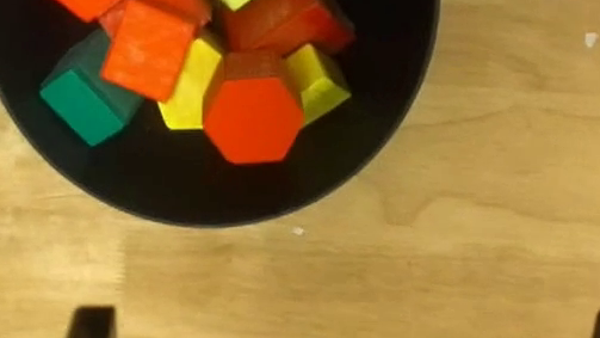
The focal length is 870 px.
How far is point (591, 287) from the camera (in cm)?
44.0
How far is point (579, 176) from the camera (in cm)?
41.3
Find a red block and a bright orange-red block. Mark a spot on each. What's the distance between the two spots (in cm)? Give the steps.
Red block: at (292, 18), depth ≈ 34.3 cm
Bright orange-red block: at (255, 120), depth ≈ 35.1 cm
Difference in the image plane ≈ 4.1 cm
Depth difference = 35.1 - 34.3 = 0.8 cm
Total distance = √(difference in the image plane² + depth difference²) = √(4.1² + 0.8²) = 4.2 cm
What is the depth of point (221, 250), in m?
0.439
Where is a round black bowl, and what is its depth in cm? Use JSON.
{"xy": [155, 173], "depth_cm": 37.7}
